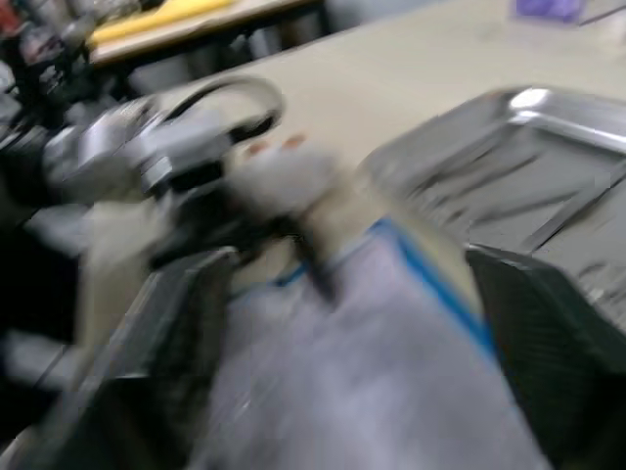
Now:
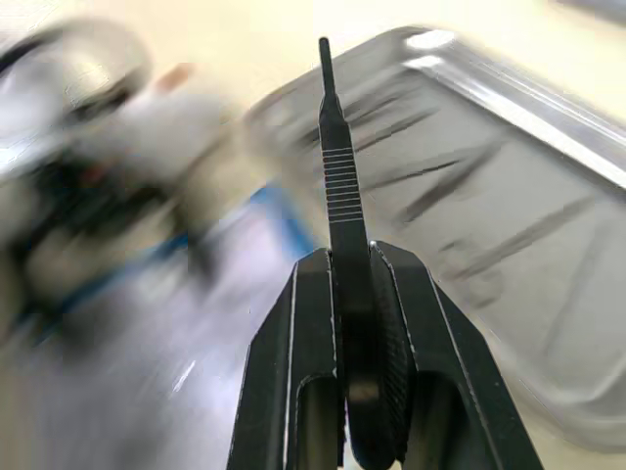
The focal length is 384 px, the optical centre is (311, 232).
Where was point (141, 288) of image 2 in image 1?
[264, 308]
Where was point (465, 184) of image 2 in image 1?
[592, 212]
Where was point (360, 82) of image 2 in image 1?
[463, 135]
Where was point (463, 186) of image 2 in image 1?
[590, 214]
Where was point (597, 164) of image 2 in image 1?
out of view
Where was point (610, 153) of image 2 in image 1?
out of view
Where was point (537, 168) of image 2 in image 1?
out of view
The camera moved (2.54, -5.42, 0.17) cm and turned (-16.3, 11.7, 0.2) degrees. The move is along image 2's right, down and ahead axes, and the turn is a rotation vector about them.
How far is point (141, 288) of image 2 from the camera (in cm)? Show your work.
Same point in image 1: (264, 308)
Lens distortion: small
Corrected for the turn = (264, 308) rotated by (16.3, -11.7, -0.2) degrees = (182, 199)
Disparity in y = 199 − 288 = -89 px
Pixels from centre = 199 − 232 = -33 px
Depth = (focal length × move down − pixels from centre × move ahead) ÷ disparity = (384 × (-5.42) − (-33) × 0.17) ÷ (-89) = (-2081.28 − (-5.61)) ÷ (-89) = -2075.67 ÷ (-89) = 23.3 cm
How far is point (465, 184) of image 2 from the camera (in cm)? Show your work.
Same point in image 1: (592, 212)
Lens distortion: too large to triangulate
Depth by eye ≈ 26.4 cm
